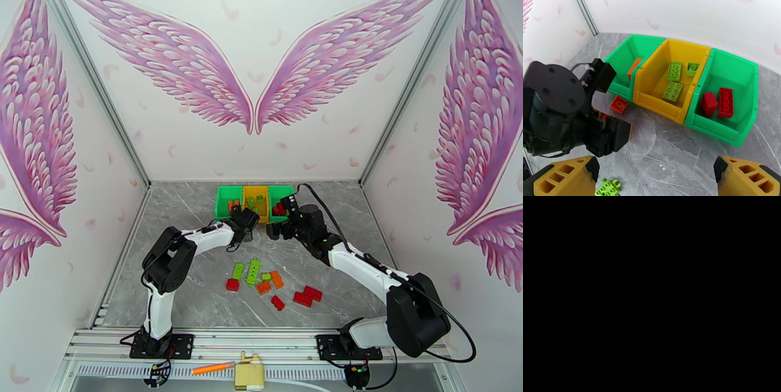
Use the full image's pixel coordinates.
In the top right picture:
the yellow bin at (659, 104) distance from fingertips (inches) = 7.1
